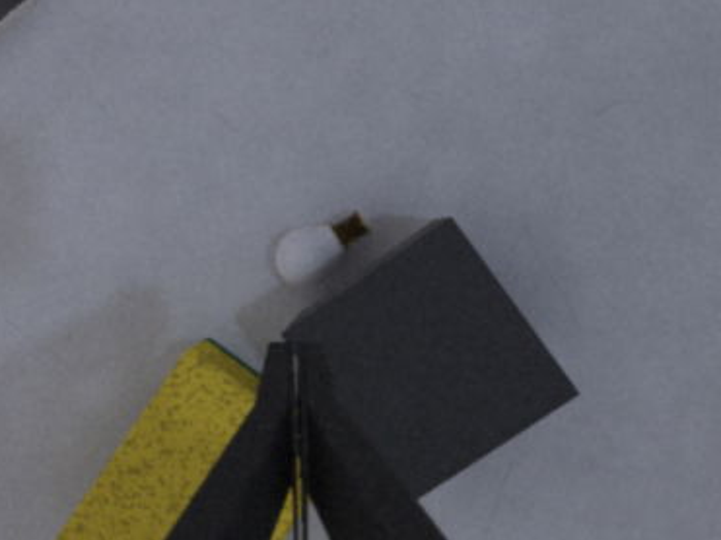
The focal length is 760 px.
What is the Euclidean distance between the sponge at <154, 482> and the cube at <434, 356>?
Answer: around 11.4 centimeters
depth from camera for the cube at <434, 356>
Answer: around 23.6 centimeters
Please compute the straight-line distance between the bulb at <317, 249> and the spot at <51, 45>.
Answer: around 14.3 centimeters
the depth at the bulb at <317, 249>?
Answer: around 27.8 centimeters
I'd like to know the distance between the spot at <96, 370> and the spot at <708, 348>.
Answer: around 23.4 centimeters
